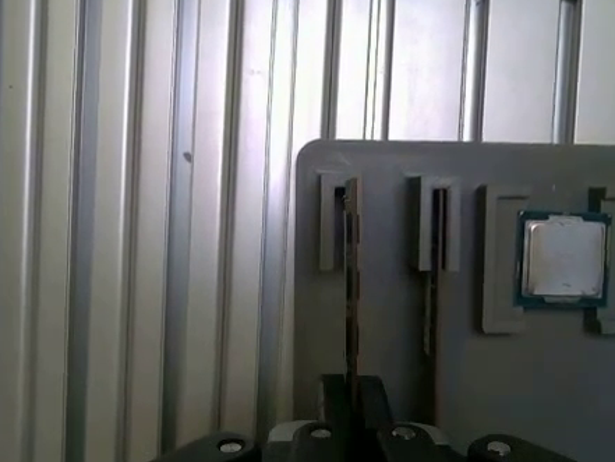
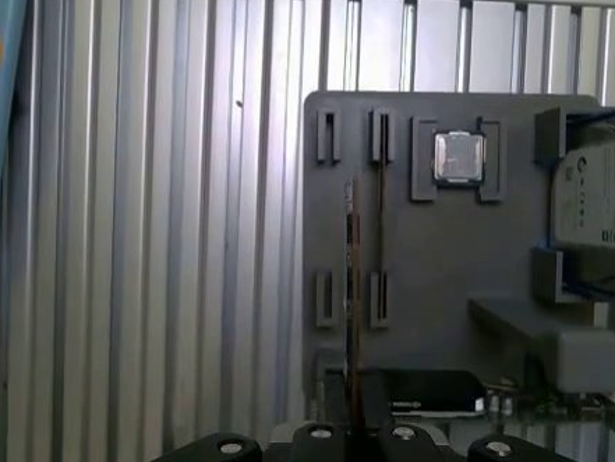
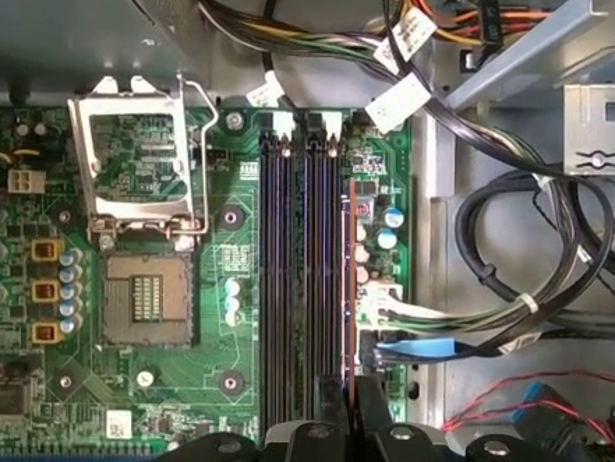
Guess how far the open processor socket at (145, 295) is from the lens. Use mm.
Around 249 mm.
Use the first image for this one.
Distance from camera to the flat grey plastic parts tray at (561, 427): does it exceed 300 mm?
no
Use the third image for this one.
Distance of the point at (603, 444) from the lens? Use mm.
It's 227 mm away.
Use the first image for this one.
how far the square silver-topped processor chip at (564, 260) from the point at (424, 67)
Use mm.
Around 95 mm, point to point.
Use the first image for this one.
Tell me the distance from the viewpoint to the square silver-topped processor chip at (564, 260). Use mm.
That's 214 mm.
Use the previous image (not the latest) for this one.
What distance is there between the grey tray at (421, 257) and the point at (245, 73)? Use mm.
It comes to 177 mm.
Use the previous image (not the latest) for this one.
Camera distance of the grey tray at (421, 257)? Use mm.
383 mm from the camera.
